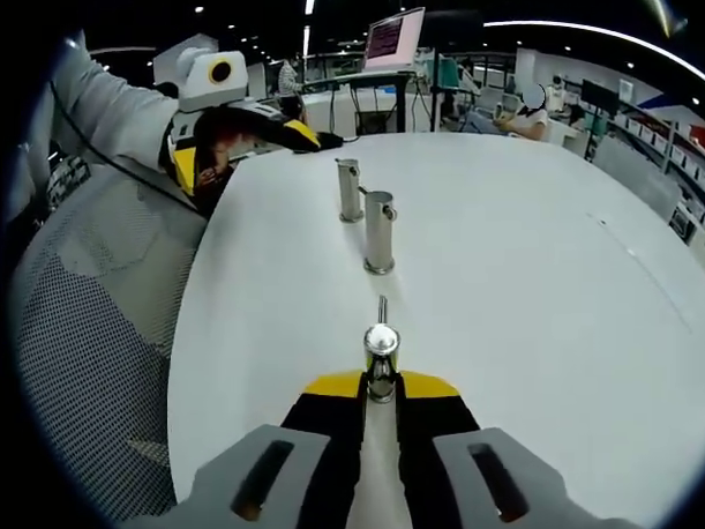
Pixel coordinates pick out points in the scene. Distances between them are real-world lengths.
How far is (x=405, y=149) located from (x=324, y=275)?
0.368 metres

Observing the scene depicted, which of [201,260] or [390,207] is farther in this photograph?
[201,260]

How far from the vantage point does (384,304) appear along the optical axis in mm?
172

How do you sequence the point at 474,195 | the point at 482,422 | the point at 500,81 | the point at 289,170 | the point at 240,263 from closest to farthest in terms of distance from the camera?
the point at 482,422, the point at 240,263, the point at 474,195, the point at 289,170, the point at 500,81

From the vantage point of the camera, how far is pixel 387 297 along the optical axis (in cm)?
17.8

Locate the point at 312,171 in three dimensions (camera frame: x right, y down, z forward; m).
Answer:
(-0.068, -0.154, 0.381)

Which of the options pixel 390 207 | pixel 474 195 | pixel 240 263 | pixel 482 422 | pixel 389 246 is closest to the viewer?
pixel 482 422

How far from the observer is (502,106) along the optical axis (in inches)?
88.91

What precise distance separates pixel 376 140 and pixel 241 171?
0.307 m

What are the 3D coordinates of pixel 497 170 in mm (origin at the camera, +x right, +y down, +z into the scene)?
(264, -176, 367)

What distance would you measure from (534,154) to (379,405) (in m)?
0.729

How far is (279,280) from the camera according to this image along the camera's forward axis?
0.658 feet

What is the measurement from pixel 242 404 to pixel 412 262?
170 mm

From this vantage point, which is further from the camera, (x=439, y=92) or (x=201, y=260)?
(x=439, y=92)

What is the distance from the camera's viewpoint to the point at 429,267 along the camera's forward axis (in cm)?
19.8

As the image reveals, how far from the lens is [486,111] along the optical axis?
2.058 metres

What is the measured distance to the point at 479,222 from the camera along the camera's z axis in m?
0.243

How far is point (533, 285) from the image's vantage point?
169 mm

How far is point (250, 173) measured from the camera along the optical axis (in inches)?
16.33

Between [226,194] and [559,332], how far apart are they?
46.4 centimetres

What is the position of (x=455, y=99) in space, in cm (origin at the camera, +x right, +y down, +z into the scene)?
(127.4, -213.5, 241.1)

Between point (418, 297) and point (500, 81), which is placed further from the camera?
point (500, 81)

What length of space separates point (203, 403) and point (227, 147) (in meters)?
0.268
